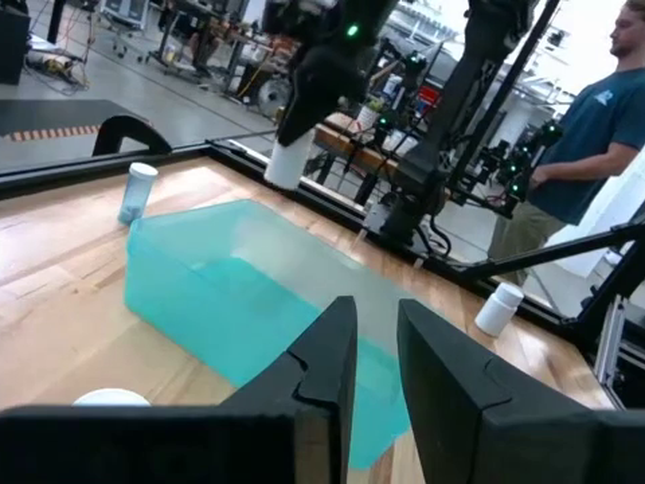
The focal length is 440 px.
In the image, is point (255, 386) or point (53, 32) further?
point (53, 32)

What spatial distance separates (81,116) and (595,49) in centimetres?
423.0

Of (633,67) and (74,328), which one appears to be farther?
(633,67)

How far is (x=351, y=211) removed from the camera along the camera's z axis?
0.81m

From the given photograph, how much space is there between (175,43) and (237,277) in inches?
190.16

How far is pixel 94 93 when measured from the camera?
3.42 m

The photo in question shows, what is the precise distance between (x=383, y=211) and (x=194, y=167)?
0.33 meters

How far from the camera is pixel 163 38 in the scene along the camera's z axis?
454.3 cm

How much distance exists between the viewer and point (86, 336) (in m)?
0.31

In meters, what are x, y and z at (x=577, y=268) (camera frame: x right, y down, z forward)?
(2.334, 0.241, 3.871)

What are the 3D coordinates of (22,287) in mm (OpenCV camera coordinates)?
(-221, 33, 326)

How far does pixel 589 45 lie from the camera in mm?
3771

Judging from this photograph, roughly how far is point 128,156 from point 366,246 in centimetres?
38.0

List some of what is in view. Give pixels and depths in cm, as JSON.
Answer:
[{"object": "teal bin", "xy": [378, 363], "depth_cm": 43.0}, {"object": "person", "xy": [593, 135], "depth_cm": 154.8}]

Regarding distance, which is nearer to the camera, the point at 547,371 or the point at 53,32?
the point at 547,371

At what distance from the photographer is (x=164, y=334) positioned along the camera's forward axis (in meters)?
0.34

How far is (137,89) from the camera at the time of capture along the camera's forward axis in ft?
12.39

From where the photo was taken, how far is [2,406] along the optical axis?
0.792ft
